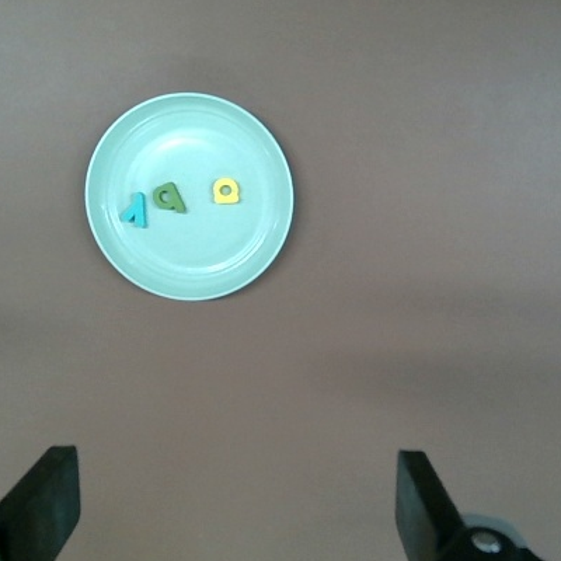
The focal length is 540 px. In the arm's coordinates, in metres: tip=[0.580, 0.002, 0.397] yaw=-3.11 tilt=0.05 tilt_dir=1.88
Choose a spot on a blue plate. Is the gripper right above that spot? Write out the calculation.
Blue plate: at (192, 142)
Spot straight below the gripper: (258, 262)
Gap right in the picture ≈ -0.061 m
Gap up in the picture ≈ 0.118 m
Picture right, in the arm's axes = (cos(yaw), sin(yaw)) = (cos(-3.11), sin(-3.11)) = (-1.000, -0.032)
Picture up, in the arm's axes = (-sin(yaw), cos(yaw)) = (0.032, -1.000)
Move = gap right × picture right + gap up × picture up = -0.061 × (-1.000, -0.032) + 0.118 × (0.032, -1.000) = (0.065, -0.116) m
New position = tip + move = (0.580, 0.002) + (0.065, -0.116) = (0.645, -0.114) m
Distance to move = √(0.065² + (-0.116)²) = 0.133 m
Lined up (within 0.02 m)? 0.133 ≥ 0.02, so no
